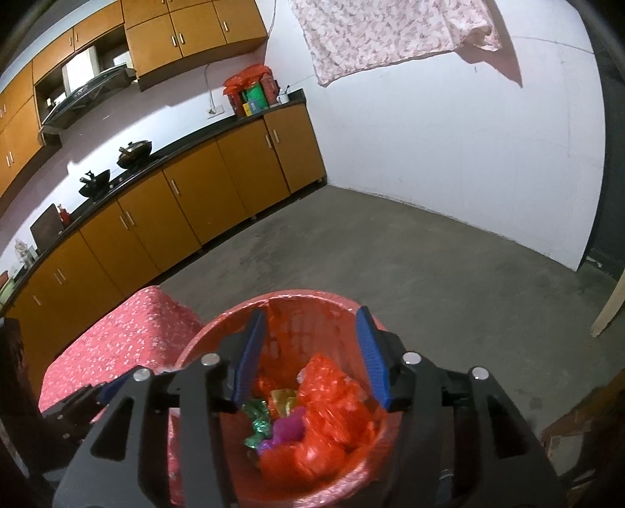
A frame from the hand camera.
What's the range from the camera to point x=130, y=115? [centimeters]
132.2 centimeters
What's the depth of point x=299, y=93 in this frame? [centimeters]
156.3 centimeters
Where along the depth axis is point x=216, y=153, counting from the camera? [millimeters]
1425 millimeters
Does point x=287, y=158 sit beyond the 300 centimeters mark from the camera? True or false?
False
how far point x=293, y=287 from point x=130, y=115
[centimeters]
195.5 centimeters
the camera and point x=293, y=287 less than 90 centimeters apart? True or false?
False
